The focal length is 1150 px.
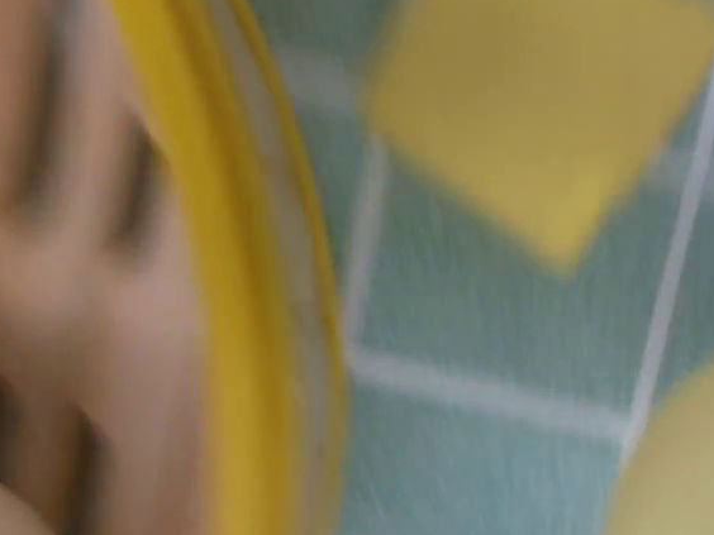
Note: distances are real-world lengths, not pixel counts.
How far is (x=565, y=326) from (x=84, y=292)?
76 mm

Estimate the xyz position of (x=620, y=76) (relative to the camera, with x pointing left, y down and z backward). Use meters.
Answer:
(-0.033, -0.024, -0.144)

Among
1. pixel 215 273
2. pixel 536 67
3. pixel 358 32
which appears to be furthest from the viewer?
pixel 358 32

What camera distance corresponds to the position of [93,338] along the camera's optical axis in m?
0.155

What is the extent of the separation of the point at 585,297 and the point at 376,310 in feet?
0.112

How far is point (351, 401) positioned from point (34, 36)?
0.240 feet

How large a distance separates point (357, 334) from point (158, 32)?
83mm

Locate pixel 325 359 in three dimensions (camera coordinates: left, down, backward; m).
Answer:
(0.005, 0.015, -0.186)

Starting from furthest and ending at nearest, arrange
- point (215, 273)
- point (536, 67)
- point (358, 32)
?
point (358, 32), point (536, 67), point (215, 273)

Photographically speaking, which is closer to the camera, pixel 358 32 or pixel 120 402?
pixel 120 402

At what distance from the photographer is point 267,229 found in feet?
0.399

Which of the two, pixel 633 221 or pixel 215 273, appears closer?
pixel 215 273

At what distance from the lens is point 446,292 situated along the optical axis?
7.32 inches

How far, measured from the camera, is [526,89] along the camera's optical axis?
146 millimetres

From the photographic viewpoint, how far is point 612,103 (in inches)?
5.69

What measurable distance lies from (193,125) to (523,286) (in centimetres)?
8.3

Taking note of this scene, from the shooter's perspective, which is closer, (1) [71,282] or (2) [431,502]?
(1) [71,282]

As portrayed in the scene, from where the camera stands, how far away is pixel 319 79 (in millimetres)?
185

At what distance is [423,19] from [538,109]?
0.060 ft

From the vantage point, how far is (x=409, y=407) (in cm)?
18.7

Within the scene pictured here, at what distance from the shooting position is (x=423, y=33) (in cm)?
14.7

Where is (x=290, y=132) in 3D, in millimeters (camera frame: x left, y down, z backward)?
(10, -21, -185)

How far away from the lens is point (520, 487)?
18.6 cm
